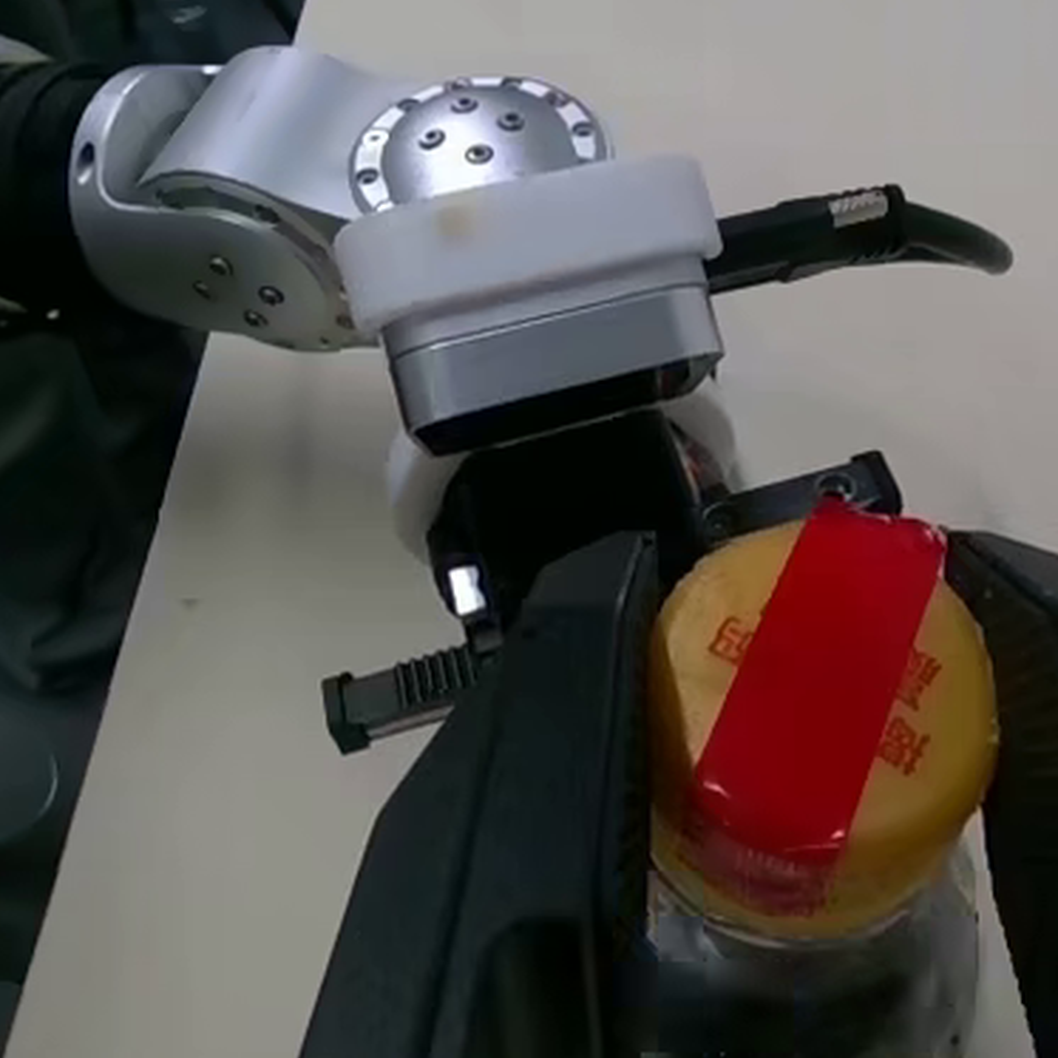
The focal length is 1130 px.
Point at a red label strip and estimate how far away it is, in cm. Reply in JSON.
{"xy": [809, 670], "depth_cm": 7.9}
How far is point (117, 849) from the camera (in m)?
0.26
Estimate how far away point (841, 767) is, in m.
0.08
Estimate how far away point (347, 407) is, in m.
0.34
